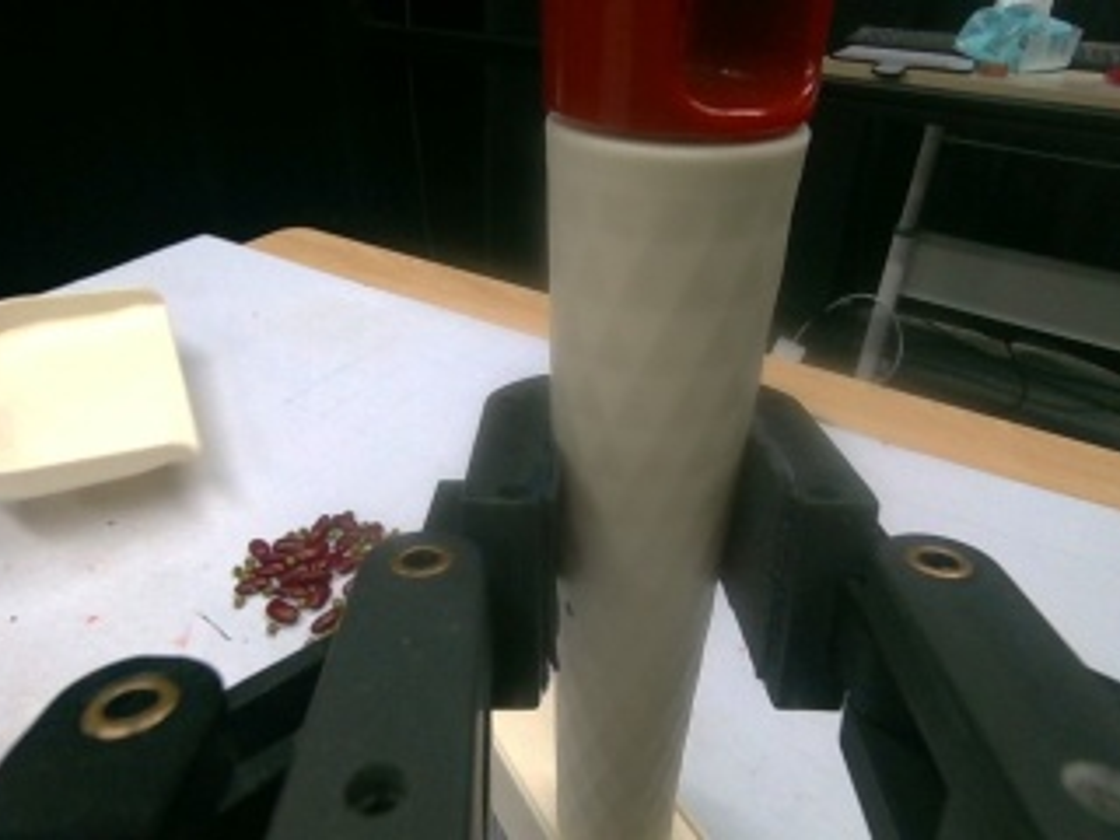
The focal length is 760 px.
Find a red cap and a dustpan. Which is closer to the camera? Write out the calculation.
Red cap: at (663, 68), depth ≈ 6.2 cm
Dustpan: at (57, 411), depth ≈ 41.0 cm
Depths: 6.2 < 41.0
Closer: red cap
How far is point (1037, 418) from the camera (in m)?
1.652
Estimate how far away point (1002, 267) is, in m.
1.479
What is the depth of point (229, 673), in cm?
29.6
